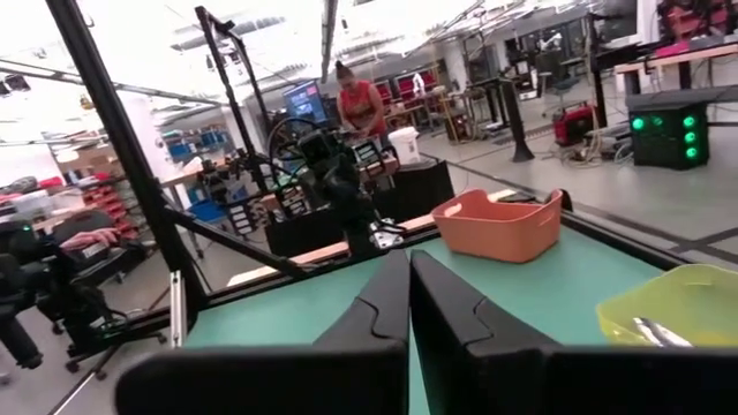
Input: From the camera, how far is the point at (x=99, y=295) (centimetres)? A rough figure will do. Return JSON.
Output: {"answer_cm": 78}
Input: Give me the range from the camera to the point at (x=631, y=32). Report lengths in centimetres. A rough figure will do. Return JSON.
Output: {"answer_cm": 349}
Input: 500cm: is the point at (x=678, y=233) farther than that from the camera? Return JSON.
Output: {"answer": false}
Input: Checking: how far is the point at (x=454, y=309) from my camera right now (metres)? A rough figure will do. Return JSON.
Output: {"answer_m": 0.07}
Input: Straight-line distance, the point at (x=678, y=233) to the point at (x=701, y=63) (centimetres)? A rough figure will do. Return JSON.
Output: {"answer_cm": 191}
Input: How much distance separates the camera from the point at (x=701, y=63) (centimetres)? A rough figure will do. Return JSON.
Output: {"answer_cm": 317}
